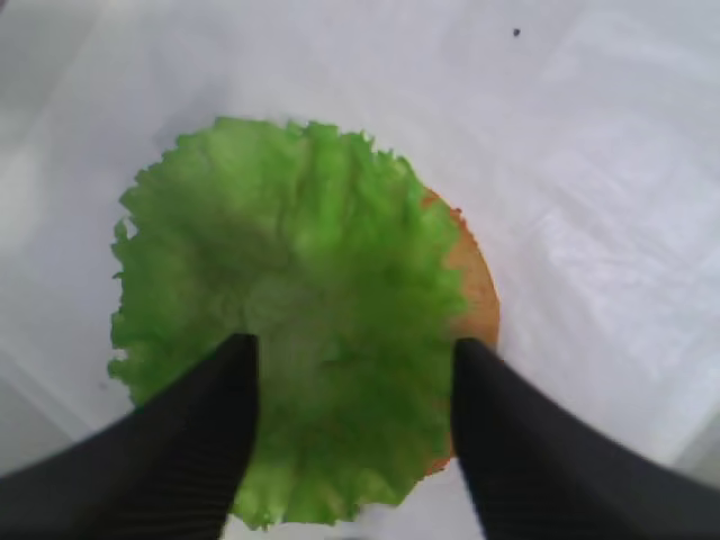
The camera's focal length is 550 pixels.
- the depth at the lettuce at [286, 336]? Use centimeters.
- 15.5 centimeters, roughly.
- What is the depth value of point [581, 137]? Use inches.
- About 6.2 inches from the camera.
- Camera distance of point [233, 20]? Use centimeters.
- About 17.5 centimeters.
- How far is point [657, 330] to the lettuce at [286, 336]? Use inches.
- The distance is about 4.1 inches.
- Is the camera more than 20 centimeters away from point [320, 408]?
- No
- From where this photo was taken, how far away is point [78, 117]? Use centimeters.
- 18.7 centimeters.
